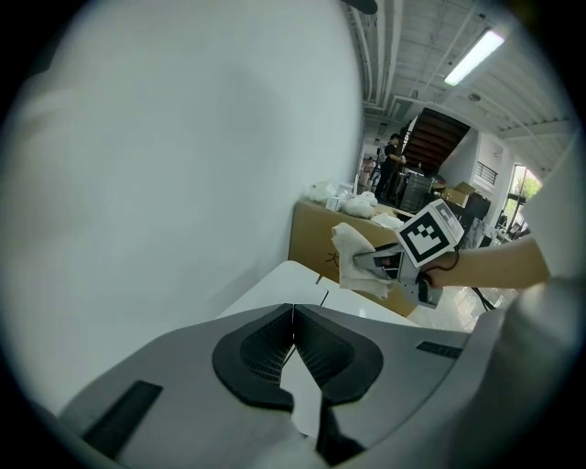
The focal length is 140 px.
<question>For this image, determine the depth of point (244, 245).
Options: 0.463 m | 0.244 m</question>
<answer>0.463 m</answer>
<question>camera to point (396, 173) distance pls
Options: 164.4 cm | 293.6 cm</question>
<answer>293.6 cm</answer>
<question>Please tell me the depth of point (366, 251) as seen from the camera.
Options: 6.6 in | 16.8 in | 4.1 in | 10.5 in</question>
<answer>10.5 in</answer>
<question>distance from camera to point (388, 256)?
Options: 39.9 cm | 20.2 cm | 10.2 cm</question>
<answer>20.2 cm</answer>
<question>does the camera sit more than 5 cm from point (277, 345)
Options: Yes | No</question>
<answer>Yes</answer>
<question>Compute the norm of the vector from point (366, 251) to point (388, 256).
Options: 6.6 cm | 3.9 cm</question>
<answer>6.6 cm</answer>
